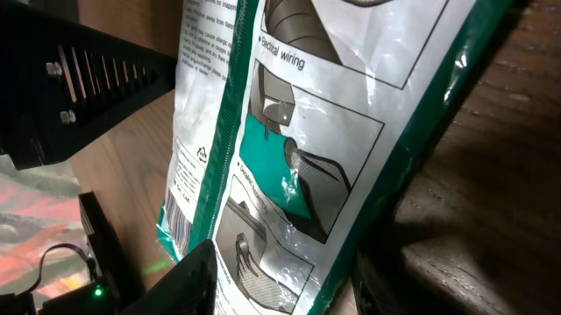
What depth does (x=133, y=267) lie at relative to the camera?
340 millimetres

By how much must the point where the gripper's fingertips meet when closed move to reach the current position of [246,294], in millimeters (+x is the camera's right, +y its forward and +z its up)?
(-12, 15, -19)

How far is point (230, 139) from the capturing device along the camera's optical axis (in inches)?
4.32

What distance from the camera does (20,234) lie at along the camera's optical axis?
0.787 metres

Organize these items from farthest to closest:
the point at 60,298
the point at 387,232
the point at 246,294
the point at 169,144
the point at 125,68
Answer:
the point at 60,298
the point at 169,144
the point at 125,68
the point at 246,294
the point at 387,232

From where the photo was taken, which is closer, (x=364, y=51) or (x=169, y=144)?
(x=364, y=51)

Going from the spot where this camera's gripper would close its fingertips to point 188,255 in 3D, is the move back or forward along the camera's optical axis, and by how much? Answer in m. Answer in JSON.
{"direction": "back", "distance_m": 0.018}

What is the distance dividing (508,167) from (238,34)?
87mm

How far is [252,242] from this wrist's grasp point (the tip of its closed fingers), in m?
0.013

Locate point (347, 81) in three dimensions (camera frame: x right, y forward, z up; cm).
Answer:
(1.7, 6.8, 1.8)

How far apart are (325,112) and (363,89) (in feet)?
0.036

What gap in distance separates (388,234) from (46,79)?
0.142 metres

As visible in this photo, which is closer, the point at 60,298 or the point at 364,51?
the point at 364,51

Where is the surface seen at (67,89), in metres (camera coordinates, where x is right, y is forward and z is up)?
(-0.091, 0.121, 0.029)

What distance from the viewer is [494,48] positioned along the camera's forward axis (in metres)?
0.061

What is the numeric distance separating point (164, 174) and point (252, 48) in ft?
0.510

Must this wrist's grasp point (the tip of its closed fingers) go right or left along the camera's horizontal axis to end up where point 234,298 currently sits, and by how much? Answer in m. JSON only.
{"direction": "left", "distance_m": 0.018}

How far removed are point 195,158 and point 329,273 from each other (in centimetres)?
8.2

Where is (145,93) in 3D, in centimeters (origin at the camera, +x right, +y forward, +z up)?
(-6.8, 14.6, 3.3)

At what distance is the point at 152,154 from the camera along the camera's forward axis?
0.754 feet

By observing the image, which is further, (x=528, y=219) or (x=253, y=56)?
(x=253, y=56)

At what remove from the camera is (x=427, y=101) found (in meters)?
0.061

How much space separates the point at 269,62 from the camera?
0.083 m

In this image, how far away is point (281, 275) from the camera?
9.5cm

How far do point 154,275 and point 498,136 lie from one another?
0.302 metres

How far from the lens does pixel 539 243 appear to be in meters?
0.061

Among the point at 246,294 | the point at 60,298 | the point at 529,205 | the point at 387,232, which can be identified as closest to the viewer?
the point at 529,205
